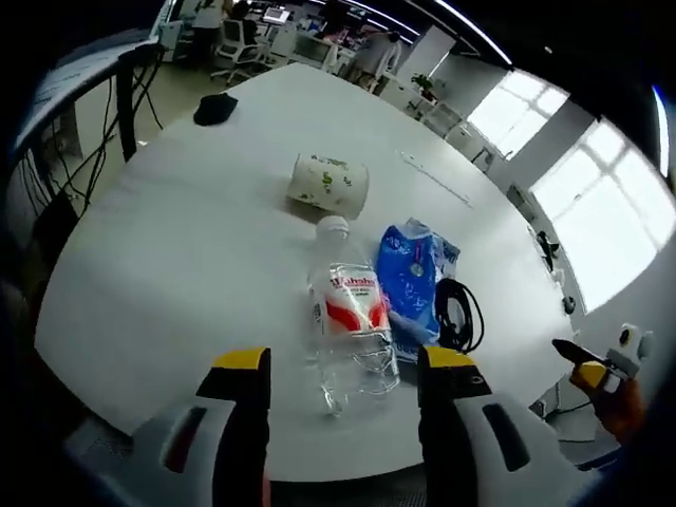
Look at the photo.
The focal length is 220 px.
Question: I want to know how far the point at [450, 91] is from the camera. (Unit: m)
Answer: approx. 4.049 meters

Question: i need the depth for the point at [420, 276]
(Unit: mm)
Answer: approx. 246 millimeters

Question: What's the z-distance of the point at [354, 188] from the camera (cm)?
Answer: approx. 22.9 centimeters

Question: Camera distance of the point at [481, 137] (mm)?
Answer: approx. 3056 millimeters

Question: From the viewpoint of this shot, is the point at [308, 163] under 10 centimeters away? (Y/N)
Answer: N

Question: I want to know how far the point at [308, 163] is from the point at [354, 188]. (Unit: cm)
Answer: approx. 5.5 centimeters

